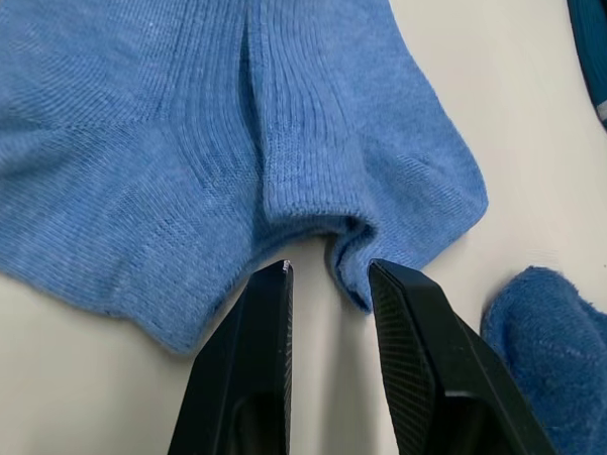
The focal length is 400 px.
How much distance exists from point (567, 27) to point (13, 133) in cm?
26.0

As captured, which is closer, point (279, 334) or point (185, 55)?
point (279, 334)

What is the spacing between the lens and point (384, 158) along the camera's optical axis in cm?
12.0

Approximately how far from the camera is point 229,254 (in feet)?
0.303

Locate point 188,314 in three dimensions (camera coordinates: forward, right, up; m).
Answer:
(0.084, -0.025, -0.019)

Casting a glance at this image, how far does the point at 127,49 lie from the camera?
0.103 metres

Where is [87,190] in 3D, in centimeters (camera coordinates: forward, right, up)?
(8.8, -4.8, 0.8)

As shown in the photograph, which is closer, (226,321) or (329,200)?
(226,321)

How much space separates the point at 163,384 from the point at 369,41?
126 millimetres

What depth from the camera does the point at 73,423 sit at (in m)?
0.079

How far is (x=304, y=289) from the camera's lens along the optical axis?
10.7cm

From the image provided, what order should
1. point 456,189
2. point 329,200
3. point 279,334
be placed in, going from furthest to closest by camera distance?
point 456,189 → point 329,200 → point 279,334

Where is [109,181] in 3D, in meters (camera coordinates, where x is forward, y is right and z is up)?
(0.090, -0.044, 0.011)

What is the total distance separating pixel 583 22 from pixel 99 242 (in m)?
0.263

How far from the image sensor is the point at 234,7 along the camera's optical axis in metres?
0.117

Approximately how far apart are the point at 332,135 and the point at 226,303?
51 millimetres

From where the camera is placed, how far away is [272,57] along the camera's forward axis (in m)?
0.111

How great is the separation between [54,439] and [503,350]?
12.2 cm

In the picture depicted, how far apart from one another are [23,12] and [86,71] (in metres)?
0.019

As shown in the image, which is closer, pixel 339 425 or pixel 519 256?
pixel 339 425

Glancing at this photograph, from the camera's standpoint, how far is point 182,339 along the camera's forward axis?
3.29 inches

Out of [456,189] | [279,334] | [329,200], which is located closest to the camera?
[279,334]

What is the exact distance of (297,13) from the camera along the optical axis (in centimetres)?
12.1
